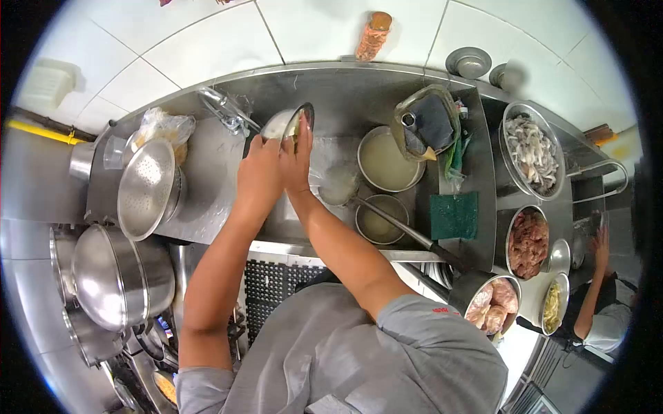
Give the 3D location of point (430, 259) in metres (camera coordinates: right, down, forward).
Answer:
(0.249, 0.117, 0.450)

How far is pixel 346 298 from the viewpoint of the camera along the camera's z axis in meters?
0.35

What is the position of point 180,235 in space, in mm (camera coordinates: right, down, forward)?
(-428, 75, 524)

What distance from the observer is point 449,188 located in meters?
0.43

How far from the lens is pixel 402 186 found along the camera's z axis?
0.60 metres

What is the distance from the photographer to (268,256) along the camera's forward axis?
1.36 m

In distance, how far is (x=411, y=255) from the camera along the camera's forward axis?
449 millimetres

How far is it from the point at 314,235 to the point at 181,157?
481 millimetres

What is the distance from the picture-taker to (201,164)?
534 mm

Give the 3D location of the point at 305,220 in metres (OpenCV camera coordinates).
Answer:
(-0.035, 0.019, 0.383)

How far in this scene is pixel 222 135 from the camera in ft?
1.77

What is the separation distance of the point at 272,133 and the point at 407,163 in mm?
401

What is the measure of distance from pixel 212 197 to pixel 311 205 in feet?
1.03

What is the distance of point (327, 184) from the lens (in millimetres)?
648

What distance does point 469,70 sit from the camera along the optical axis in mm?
289
